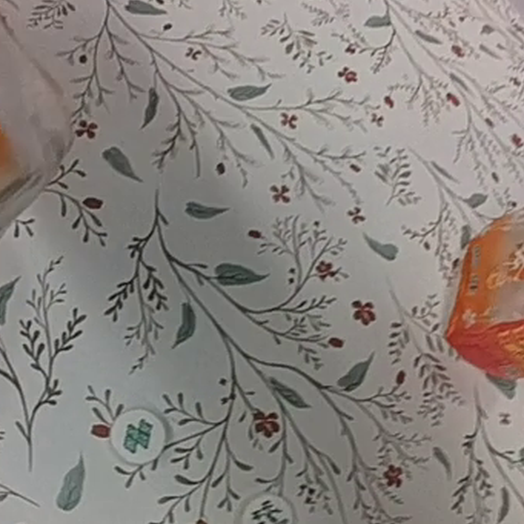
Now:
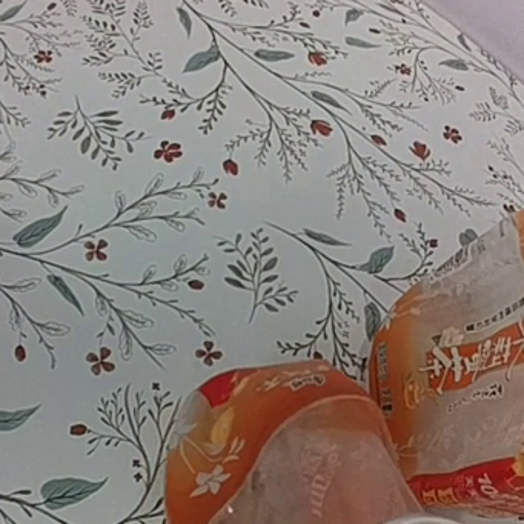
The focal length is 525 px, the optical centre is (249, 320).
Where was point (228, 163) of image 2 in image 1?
[387, 98]
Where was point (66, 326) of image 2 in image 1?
[260, 162]
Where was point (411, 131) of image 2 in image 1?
[512, 125]
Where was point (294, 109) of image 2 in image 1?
[437, 80]
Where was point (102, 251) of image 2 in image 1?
[293, 122]
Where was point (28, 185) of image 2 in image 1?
[243, 59]
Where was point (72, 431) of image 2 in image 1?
[250, 233]
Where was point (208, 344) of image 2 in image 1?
[356, 209]
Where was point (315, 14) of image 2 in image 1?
[460, 19]
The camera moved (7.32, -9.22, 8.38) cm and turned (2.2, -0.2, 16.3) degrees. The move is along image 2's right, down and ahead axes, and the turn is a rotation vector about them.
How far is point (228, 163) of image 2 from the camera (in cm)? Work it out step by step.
Same point in image 1: (387, 98)
Lens distortion: too large to triangulate
Depth by eye ≈ 30.9 cm
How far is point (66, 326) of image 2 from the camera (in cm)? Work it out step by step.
Same point in image 1: (260, 162)
Lens distortion: too large to triangulate
Depth by eye ≈ 25.5 cm
